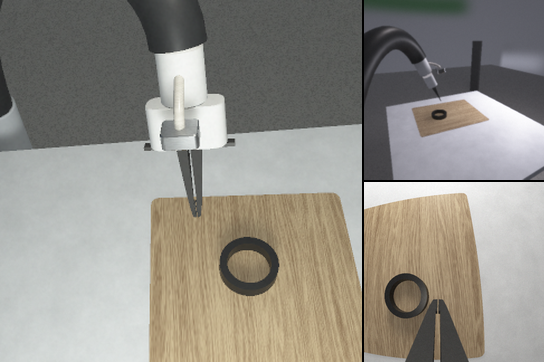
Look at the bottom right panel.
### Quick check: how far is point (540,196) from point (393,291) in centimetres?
55.6 centimeters

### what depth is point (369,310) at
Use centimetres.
31.2 centimeters

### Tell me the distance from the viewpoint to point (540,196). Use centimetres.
38.8 centimeters

